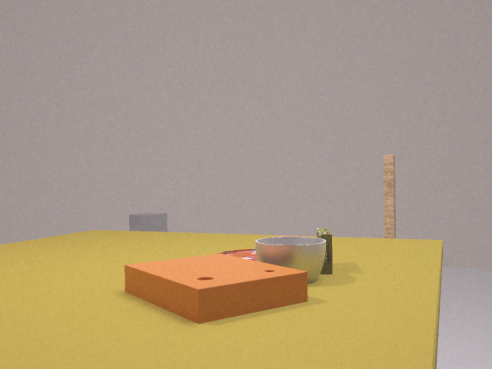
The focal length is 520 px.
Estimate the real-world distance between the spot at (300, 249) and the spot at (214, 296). 202 mm.
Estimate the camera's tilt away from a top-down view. 89 deg.
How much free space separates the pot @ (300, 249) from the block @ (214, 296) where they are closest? 21 mm.
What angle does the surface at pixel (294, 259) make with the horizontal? 82 deg.
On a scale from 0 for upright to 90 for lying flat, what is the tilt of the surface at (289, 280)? 0 deg.
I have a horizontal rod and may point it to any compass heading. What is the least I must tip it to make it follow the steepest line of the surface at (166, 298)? 90 deg.
